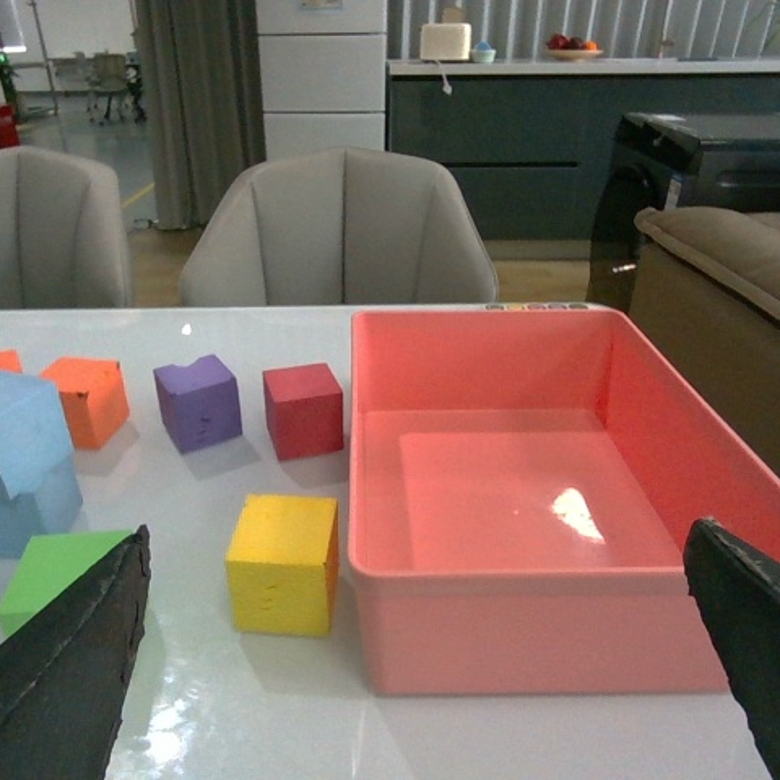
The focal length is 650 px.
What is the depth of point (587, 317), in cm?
58.6
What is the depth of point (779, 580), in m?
0.081
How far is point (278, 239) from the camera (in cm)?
103.2
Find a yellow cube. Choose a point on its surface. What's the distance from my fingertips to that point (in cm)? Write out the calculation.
Where the fingertips would meet: pixel (389, 543), depth ≈ 10.0 cm
Yellow cube: pixel (285, 563), depth ≈ 37.4 cm
Forward = object depth - fingertip depth = 37.4 - 10.0 = 27.4 cm
Right of the fingertips ≈ -3.9 cm
Down from the fingertips ≈ 7.3 cm
Distance = √(forward² + right² + down²) = √(27.4² + (-3.9)² + 7.3²) = 28.6 cm
